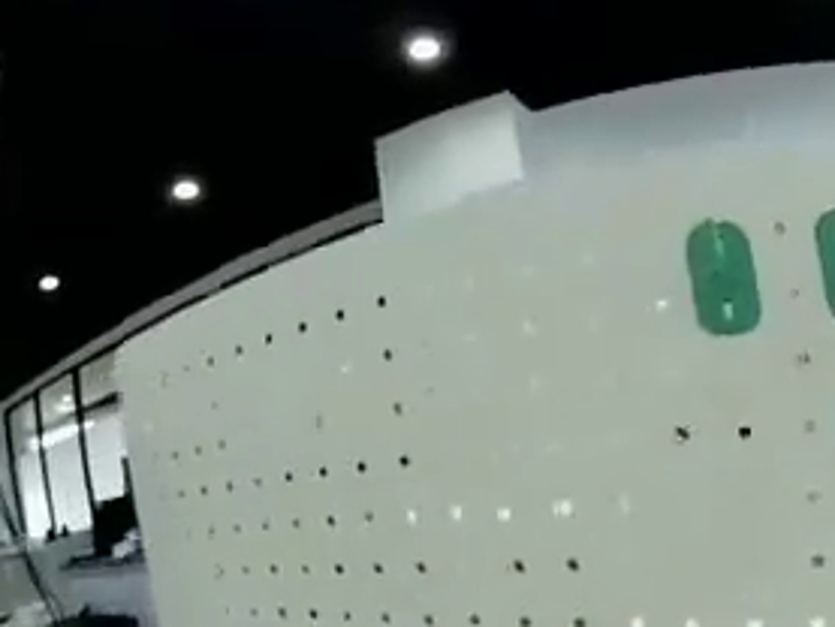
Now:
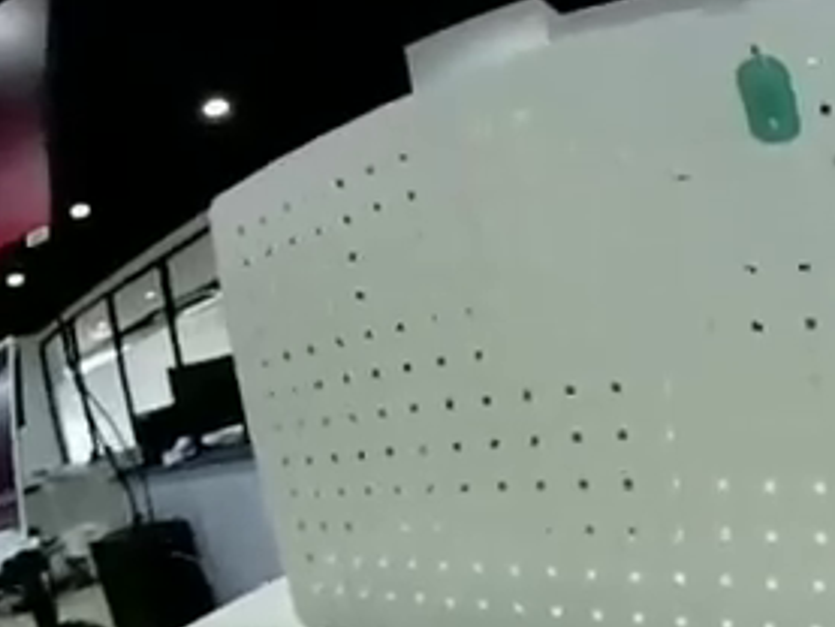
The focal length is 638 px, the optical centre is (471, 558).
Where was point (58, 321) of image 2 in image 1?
[24, 390]
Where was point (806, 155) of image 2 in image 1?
[765, 350]
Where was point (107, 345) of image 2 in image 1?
[69, 419]
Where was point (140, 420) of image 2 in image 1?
[96, 505]
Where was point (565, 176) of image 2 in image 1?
[478, 368]
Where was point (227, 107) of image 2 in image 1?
[196, 189]
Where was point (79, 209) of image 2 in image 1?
[48, 281]
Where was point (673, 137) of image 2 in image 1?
[606, 324]
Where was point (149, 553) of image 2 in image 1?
out of view
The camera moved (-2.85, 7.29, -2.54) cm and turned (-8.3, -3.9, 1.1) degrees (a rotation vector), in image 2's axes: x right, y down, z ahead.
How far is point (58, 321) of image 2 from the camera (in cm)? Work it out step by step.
Same point in image 1: (24, 390)
Lens distortion: too large to triangulate
Depth: about 499.8 cm
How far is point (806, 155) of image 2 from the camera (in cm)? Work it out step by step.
Same point in image 1: (765, 350)
Lens distortion: too large to triangulate
Depth: about 21.5 cm
